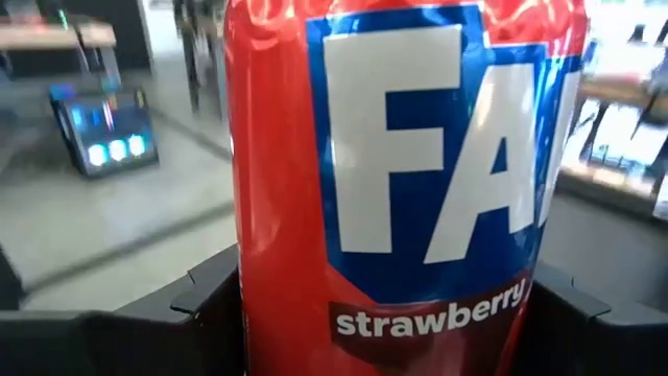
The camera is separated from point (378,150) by 0.05 metres.
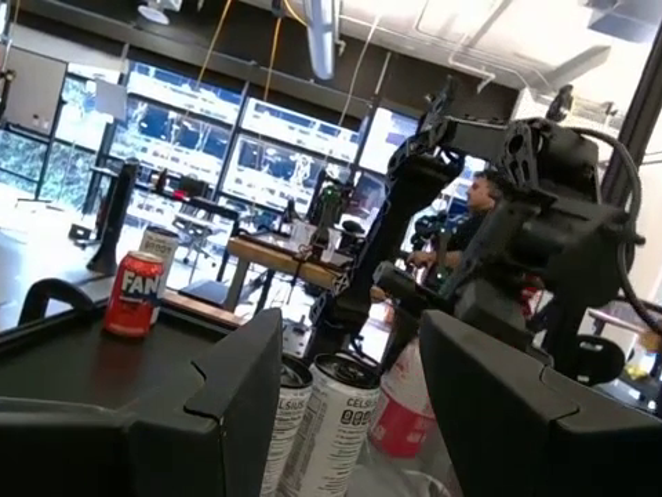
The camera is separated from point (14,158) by 4.13 metres.
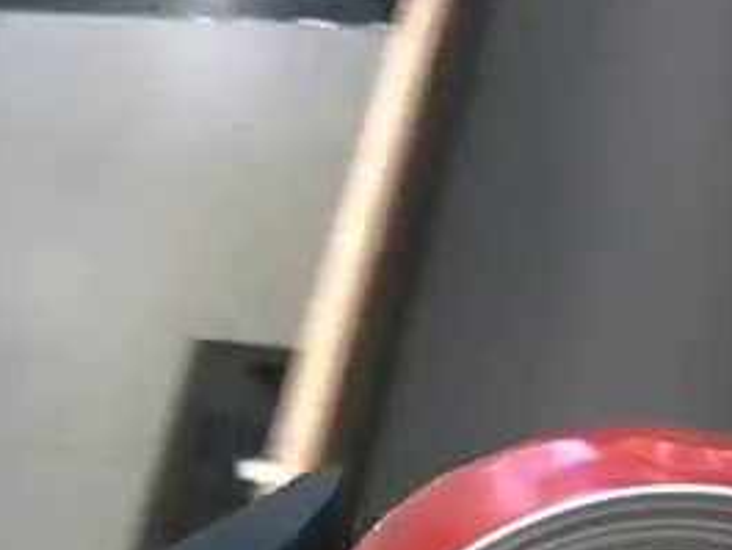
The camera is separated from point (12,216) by 1.68 metres.
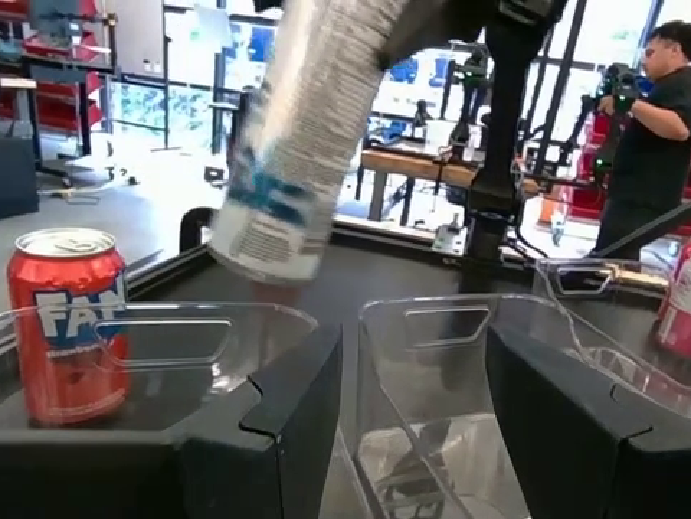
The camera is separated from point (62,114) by 4.30 metres.
